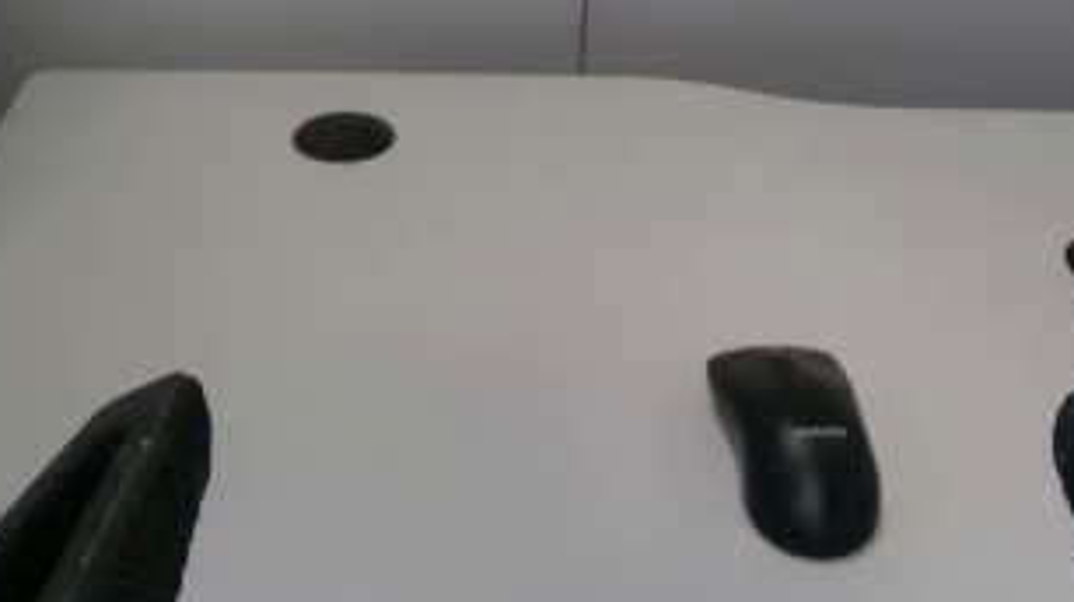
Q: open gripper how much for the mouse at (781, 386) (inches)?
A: Somewhere near 2.0 in.
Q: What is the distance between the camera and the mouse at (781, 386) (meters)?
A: About 0.469 m.
